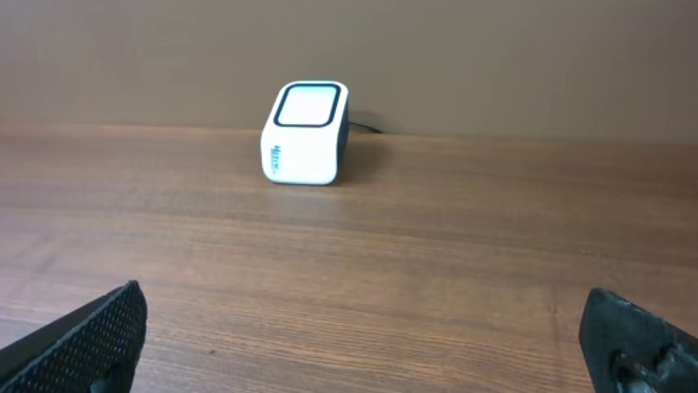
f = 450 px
With respect to the fingers, the white barcode scanner at (307, 124) is located on the left.
The approach-axis offset between the TCP and the white barcode scanner at (307, 124) is 41 cm.
